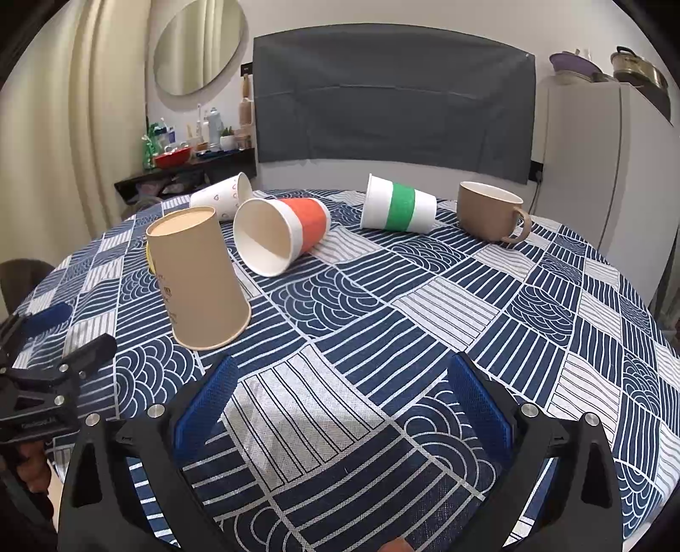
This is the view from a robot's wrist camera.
For this image, determine the depth of the tan mug at <488, 209>.
[A] 293 millimetres [B] 154 millimetres

A

What is the distance between the camera and the green-banded cup at <397, 209>?
[A] 159 millimetres [B] 304 millimetres [C] 83 millimetres [D] 43 millimetres

B

which one closer to camera, the point at <149, 147> or the point at <179, 431>?
[A] the point at <179, 431> [B] the point at <149, 147>

A

Depth estimate for the point at <444, 235>, please.
[A] 1326 millimetres [B] 338 millimetres [C] 669 millimetres

B

how far is it the tan mug at <488, 209> to the green-banded cup at <397, 209>
[A] 206 millimetres [B] 125 millimetres

B

What's the range from the camera to the point at <448, 476>?
[A] 95 millimetres [B] 246 millimetres [C] 153 millimetres

A

